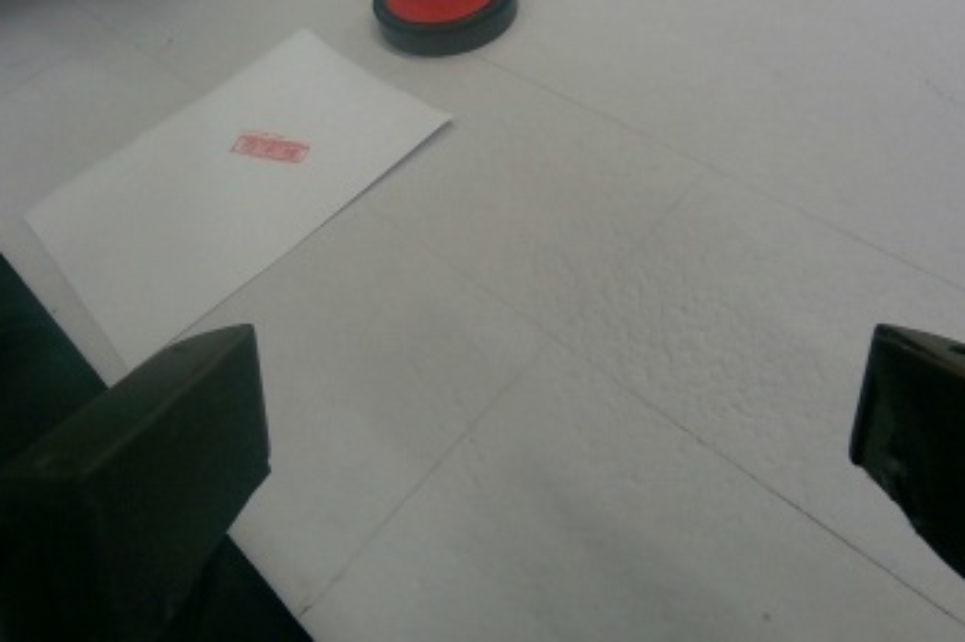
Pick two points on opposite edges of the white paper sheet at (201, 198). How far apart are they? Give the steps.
True size: about 14.7 cm
Edges: (78, 291), (366, 75)
Apparent size = sqrt((366 - 78)^2 + (291 - 75)^2) = 360 px
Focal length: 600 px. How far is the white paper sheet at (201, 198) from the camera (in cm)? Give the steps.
Distance from the camera = focal length * true size / apparent size = 600 * 14.7 / 360 = 24.5 cm
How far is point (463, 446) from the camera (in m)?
0.178
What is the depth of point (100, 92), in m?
0.290
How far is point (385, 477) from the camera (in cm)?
17.6
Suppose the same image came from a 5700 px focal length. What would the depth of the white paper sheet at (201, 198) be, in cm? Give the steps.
Distance from the camera = focal length * true size / apparent size = 5700 * 14.7 / 360 = 232.8 cm
